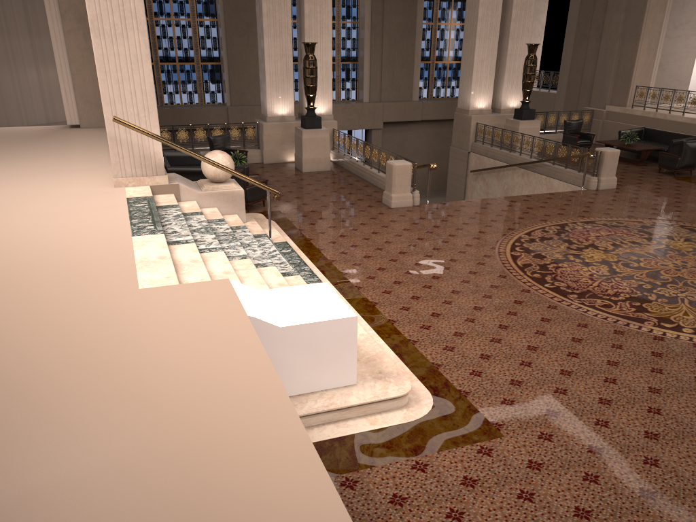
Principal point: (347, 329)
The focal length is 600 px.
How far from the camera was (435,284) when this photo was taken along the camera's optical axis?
7860 mm

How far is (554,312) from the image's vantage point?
7.09 meters

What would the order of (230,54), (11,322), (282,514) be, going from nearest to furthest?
(282,514), (11,322), (230,54)

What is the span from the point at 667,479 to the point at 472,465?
1.42 metres

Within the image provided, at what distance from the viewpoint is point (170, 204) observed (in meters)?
8.17

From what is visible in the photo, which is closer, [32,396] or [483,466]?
[32,396]

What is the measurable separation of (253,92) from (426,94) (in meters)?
7.12

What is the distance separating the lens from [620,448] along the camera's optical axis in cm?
475

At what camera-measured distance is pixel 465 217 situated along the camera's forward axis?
10.8 metres

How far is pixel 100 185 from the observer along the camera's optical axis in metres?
8.55

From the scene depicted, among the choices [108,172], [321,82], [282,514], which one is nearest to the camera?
[282,514]

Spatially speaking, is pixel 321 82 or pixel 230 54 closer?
pixel 321 82

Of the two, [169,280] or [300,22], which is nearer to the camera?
[169,280]

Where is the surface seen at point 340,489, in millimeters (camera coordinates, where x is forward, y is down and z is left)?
(4291, 1142, 51)

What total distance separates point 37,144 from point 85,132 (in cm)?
170

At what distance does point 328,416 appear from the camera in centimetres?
500

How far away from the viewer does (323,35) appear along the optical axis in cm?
1465

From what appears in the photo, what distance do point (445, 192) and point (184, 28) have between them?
38.7 ft

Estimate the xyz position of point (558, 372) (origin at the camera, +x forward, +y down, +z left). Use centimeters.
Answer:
(581, 42, -204)

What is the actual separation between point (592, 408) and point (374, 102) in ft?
63.7

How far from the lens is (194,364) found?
3.94m

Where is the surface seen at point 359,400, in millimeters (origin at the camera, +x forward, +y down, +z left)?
(5062, 600, -101)

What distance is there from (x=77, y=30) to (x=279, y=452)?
13271 millimetres
